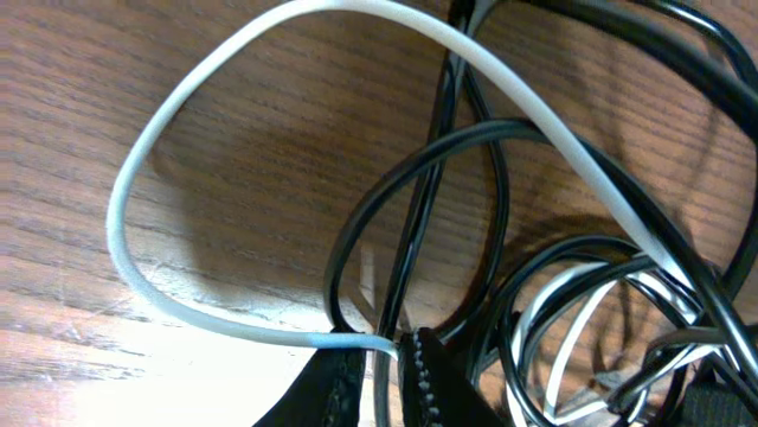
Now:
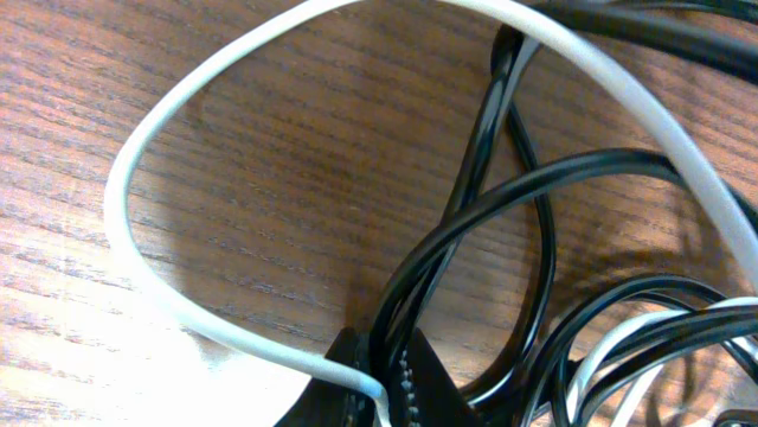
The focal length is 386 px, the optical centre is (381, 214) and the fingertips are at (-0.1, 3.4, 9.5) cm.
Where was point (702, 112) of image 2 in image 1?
[620, 96]
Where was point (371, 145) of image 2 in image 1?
[337, 124]
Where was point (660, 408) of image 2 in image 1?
[603, 357]
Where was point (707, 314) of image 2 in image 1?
[624, 265]
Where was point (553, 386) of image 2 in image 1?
[499, 334]
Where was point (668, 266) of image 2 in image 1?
[598, 228]
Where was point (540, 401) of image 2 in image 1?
[489, 346]
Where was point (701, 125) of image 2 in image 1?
[620, 107]
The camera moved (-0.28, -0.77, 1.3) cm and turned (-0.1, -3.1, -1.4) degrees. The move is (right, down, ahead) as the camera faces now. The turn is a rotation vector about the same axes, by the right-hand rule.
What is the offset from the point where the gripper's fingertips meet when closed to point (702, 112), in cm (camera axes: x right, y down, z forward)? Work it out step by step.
Same point in image 1: (620, 96)
Lens distortion: small
Without the rotation = (620, 96) rotated by (0.1, 3.1, 1.4) degrees = (653, 97)
Disparity in x = 653 - 702 = -49 px
Pixels from centre = 653 - 381 = 272 px
Depth = (focal length * move right - pixels from centre * move ahead) / disparity = (386 * (-0.28) - 272 * 1.3) / (-49) = (-108.08 - 353.6) / (-49) = -461.68 / (-49) = 9.4 cm
Right of the camera ≈ 8.0 cm
Down from the camera ≈ -2.5 cm
From the fingertips = (right, down, depth) - fingertips = (8.0, -2.5, 9.4) - (-0.1, 3.4, 9.5) = (8.1, -5.9, -0.1) cm
Is that point where the fingertips would close? no
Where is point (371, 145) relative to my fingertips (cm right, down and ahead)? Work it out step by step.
Same point in image 1: (337, 124)
Lens distortion: small
Without the rotation = (337, 124) rotated by (0.1, 3.1, 1.4) degrees = (360, 123)
Disparity in y = 123 - 145 = -22 px
Pixels from centre = 123 - 214 = -91 px
Depth = (focal length * move down - pixels from centre * move ahead) / disparity = (386 * (-0.77) - (-91) * 1.3) / (-22) = (-297.22 - (-118.3)) / (-22) = -178.92 / (-22) = 8.1 cm
Right of the camera = (x - centre x) * depth / focal length = (371 - 381) * 8.1 / 386 = -0.2 cm
Down from the camera = (y - centre y) * depth / focal length = (145 - 214) * 8.1 / 386 = -1.4 cm
From the fingertips = (right, down, depth) - fingertips = (-0.2, -1.4, 8.1) - (-0.1, 3.4, 9.5) = (-0.1, -4.8, -1.4) cm
Is that point where the fingertips would close? no
